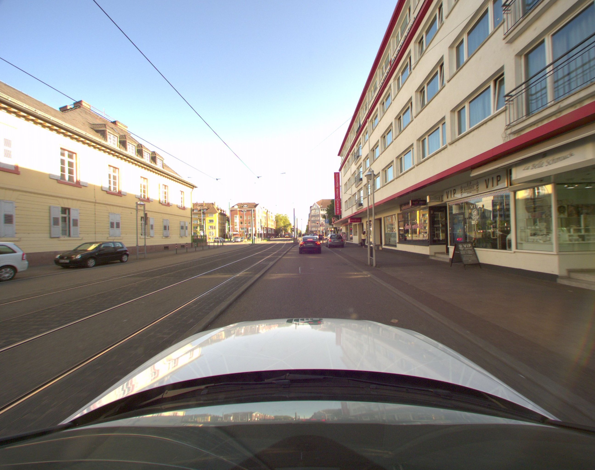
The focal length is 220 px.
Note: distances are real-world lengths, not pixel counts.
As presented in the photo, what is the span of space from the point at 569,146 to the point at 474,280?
3.74 meters

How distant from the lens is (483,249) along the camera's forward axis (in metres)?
8.31

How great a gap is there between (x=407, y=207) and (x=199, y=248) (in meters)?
27.2

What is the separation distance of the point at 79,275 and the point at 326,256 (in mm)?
13208

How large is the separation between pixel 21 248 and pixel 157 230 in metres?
15.5

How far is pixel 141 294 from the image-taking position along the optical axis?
575 centimetres

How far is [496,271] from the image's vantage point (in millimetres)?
7609

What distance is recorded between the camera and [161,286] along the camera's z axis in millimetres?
6596

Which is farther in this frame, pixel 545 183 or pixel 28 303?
pixel 545 183

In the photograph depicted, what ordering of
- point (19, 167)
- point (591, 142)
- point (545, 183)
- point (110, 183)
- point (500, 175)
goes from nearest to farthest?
1. point (591, 142)
2. point (545, 183)
3. point (500, 175)
4. point (19, 167)
5. point (110, 183)

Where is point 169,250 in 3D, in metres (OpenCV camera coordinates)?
(-15.75, 1.95, 26.51)

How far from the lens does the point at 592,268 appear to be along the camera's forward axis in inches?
231

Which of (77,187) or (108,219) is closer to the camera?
(77,187)

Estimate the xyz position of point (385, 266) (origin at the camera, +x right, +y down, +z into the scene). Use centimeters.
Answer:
(375, 145, 995)

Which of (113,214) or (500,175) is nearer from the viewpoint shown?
(500,175)

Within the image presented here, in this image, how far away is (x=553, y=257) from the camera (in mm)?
5971

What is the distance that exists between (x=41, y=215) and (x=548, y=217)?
24.8m

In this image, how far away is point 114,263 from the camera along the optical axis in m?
14.6

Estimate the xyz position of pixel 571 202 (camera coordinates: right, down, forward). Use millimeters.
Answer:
(8407, -964, 6936)

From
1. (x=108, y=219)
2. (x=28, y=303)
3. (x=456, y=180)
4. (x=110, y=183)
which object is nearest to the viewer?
(x=28, y=303)

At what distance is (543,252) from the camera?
6192 mm

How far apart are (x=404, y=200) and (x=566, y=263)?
8.06 m

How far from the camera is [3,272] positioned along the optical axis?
8.98 meters
